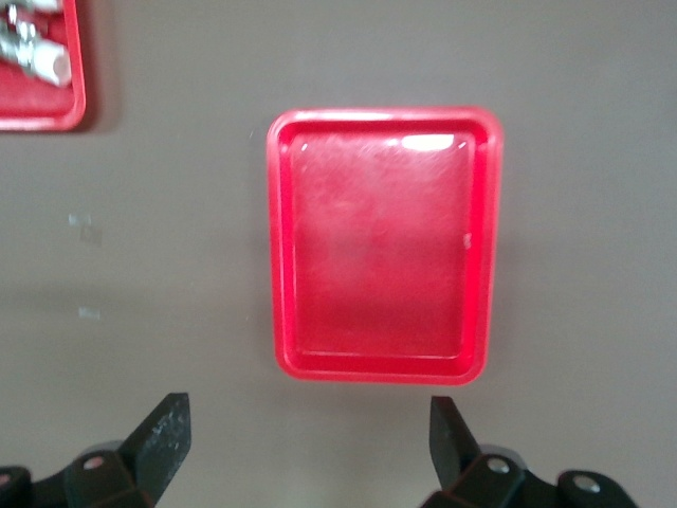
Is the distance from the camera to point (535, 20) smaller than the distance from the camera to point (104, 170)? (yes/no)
yes
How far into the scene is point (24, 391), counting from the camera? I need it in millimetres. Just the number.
610
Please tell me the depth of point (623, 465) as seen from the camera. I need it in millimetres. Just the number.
547
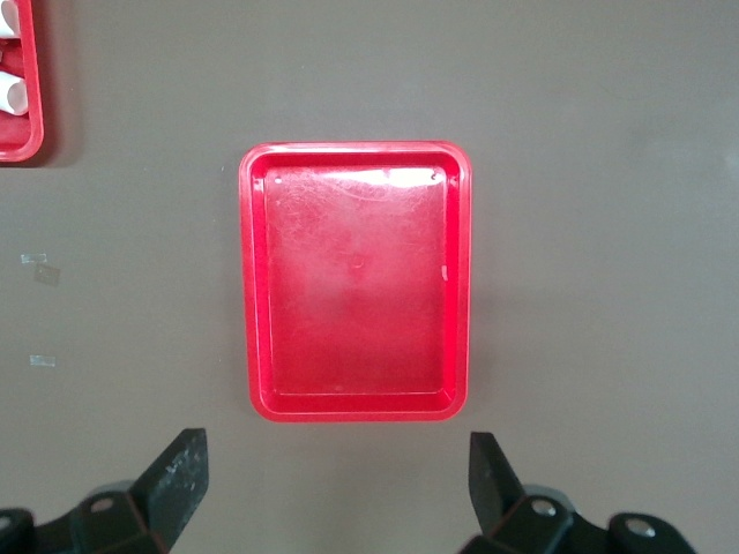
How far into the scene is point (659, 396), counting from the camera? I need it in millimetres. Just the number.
575
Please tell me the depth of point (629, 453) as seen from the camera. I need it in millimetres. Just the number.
586
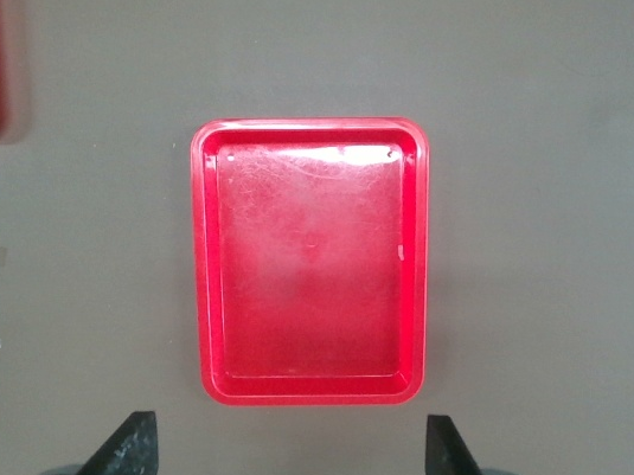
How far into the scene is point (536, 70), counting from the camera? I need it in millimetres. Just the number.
529
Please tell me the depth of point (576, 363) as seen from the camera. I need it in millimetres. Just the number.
560
